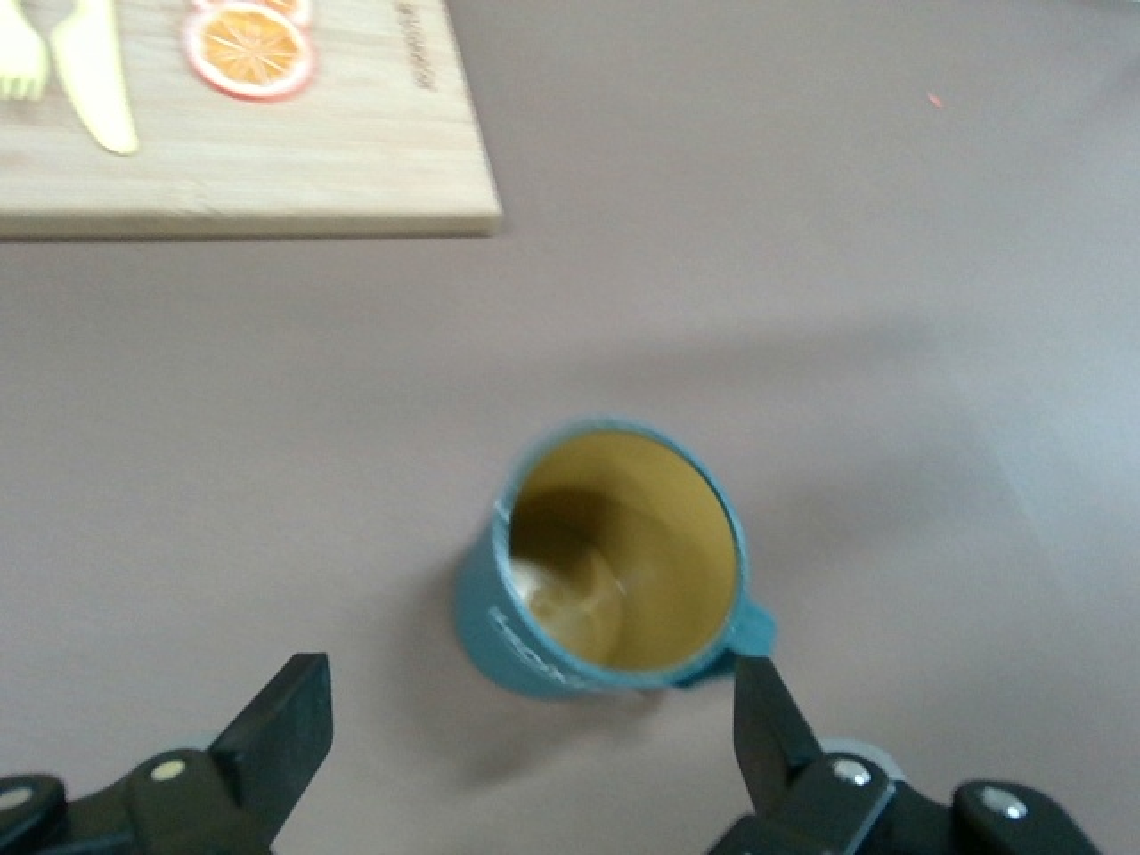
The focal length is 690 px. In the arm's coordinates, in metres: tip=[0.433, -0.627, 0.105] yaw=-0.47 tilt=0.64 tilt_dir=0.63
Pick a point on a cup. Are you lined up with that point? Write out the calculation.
Cup: pixel (615, 561)
Where the gripper would land if it went straight down: (454, 731)
Error right in the picture ≈ 0.064 m
Error up in the picture ≈ 0.067 m
Picture right, in the arm's axes = (cos(yaw), sin(yaw)) = (cos(-0.47), sin(-0.47)) = (0.892, -0.453)
Picture up, in the arm's axes = (-sin(yaw), cos(yaw)) = (0.453, 0.892)
Move = error right × picture right + error up × picture up = 0.064 × (0.892, -0.453) + 0.067 × (0.453, 0.892) = (0.087, 0.031) m
Goal = tip + move = (0.433, -0.627) + (0.087, 0.031) = (0.520, -0.596) m
Length of the move = √(0.087² + 0.031²) = 0.092 m
Lined up (within 0.02 m)? 0.092 ≥ 0.02, so no
